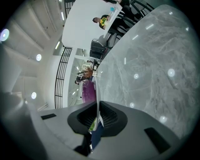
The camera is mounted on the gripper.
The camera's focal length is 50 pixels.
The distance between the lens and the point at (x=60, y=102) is 317.8cm.
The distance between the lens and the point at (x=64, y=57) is 343.4cm.
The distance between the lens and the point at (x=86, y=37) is 244.0cm.
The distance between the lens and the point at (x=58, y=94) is 319.1cm.
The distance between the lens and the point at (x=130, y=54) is 18.2cm.
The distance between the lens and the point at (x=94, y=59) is 350.0cm.
